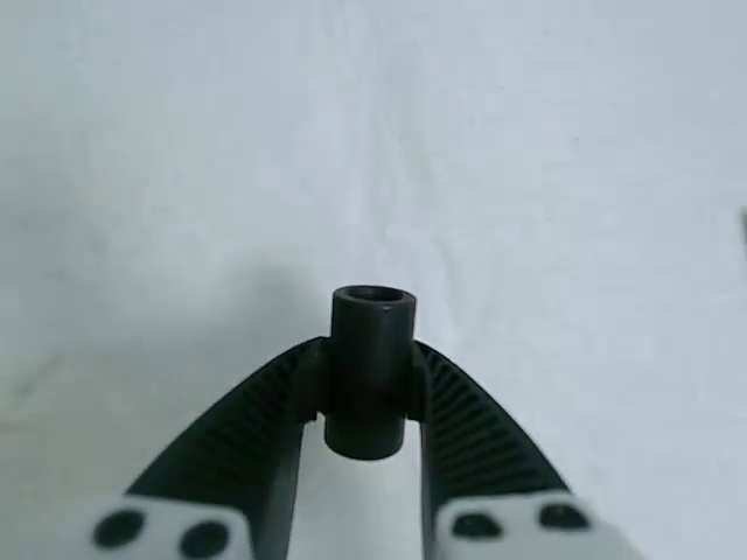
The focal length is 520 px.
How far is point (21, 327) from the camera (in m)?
0.17
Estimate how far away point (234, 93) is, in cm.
18.6
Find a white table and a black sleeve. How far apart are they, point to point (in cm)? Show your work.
White table: at (526, 175), depth ≈ 18.2 cm
Black sleeve: at (371, 366), depth ≈ 12.4 cm
Gap across the image ≈ 7.7 cm
Depth gap = 18.2 - 12.4 = 5.8 cm
Straight-line distance = √(gap across the image² + depth gap²) = √(7.7² + 5.8²) = 9.6 cm
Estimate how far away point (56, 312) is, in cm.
17.5
